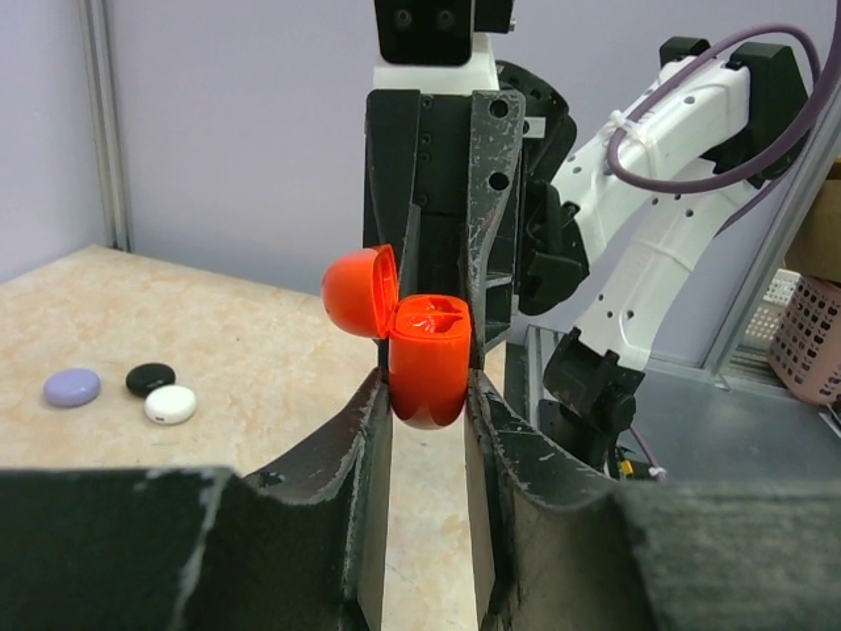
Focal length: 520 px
Q: Is the gap between the fingertips and the orange case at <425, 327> smaller than 4.3cm?
(A) Yes (B) No
A: A
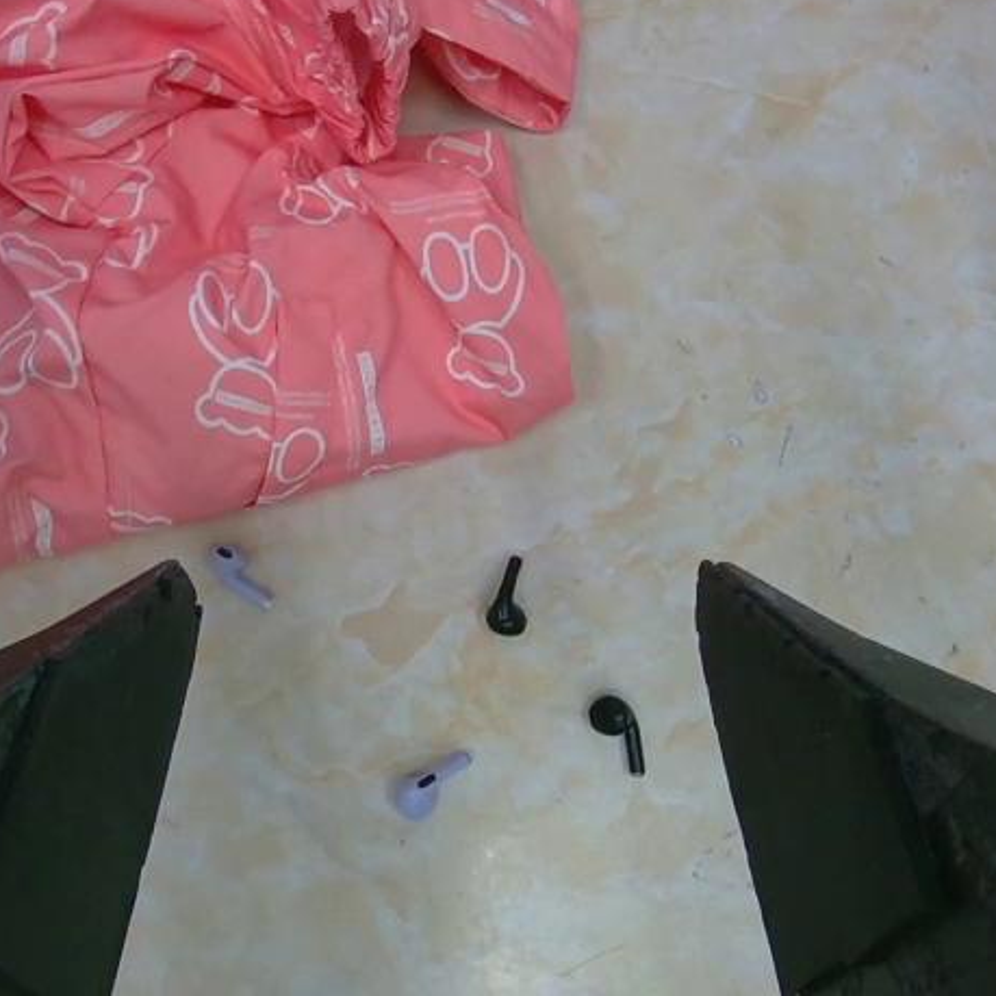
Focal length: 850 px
Q: Is the gap between the fingertips and the tiny black stemmed earbud at <613, 719> smaller than 10cm?
(A) Yes (B) No
A: B
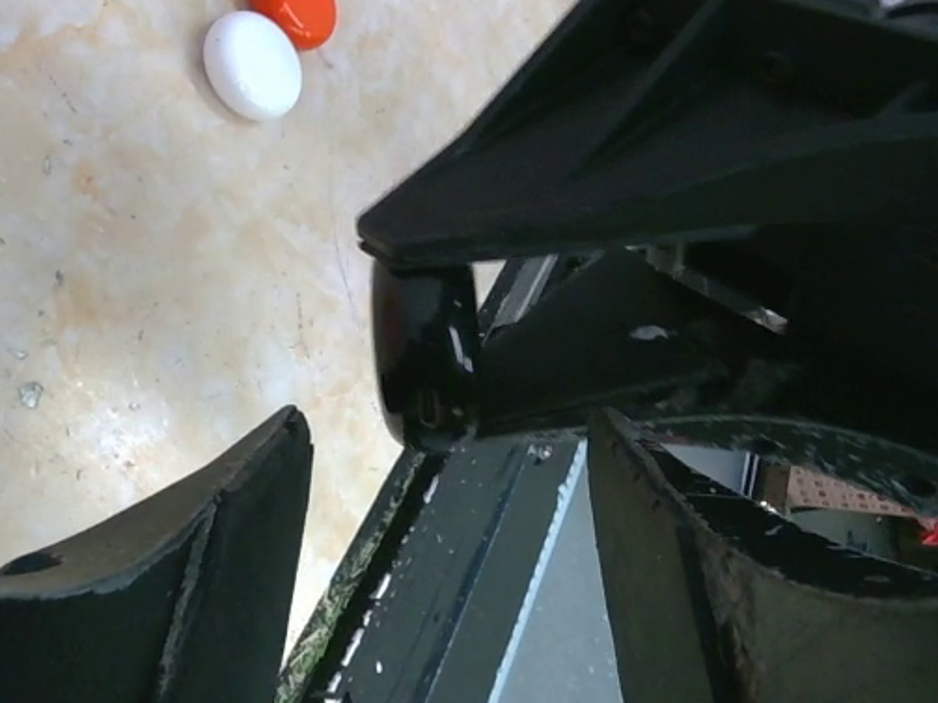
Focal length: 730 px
Q: Is the gap between the fingertips and the white disc smaller than 50cm?
(A) No (B) Yes
A: B
